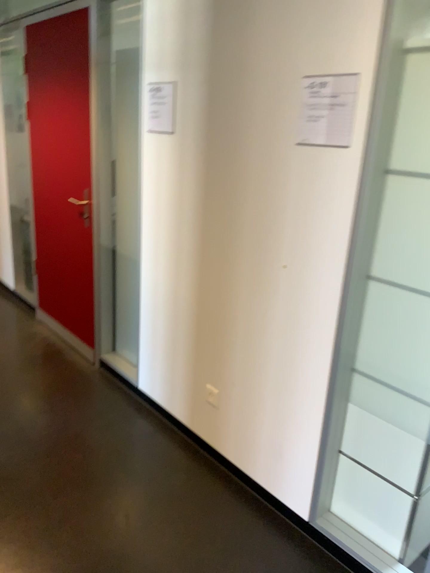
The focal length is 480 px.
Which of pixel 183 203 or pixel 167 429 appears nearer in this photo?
pixel 183 203

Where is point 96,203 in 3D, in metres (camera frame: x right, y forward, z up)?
(-0.70, 2.84, 0.45)

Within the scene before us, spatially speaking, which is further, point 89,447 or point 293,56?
point 89,447

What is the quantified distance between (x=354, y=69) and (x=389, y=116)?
183 millimetres

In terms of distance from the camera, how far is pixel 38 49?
3.15 m

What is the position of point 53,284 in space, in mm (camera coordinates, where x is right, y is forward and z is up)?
(-1196, 3576, -30)

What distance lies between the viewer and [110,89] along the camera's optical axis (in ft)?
8.73

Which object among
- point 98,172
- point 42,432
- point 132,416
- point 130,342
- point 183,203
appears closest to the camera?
point 183,203

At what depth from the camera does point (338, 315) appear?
162 cm

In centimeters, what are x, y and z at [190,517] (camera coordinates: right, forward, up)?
(-10, 194, -96)

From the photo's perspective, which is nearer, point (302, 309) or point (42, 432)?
point (302, 309)

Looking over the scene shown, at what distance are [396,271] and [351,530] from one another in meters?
1.02

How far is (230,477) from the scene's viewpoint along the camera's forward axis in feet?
7.16

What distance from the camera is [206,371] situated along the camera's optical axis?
7.48 feet

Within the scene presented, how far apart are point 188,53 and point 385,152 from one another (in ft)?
3.42

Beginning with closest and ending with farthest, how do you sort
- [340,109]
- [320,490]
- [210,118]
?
[340,109] < [320,490] < [210,118]

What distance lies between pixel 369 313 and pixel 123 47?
1.95 meters

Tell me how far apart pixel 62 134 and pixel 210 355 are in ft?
6.03

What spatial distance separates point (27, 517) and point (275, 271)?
1.36m

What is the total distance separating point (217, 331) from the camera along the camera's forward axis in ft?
7.10

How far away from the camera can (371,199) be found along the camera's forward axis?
4.86 feet

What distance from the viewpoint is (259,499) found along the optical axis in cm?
206

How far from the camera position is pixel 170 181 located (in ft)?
7.46
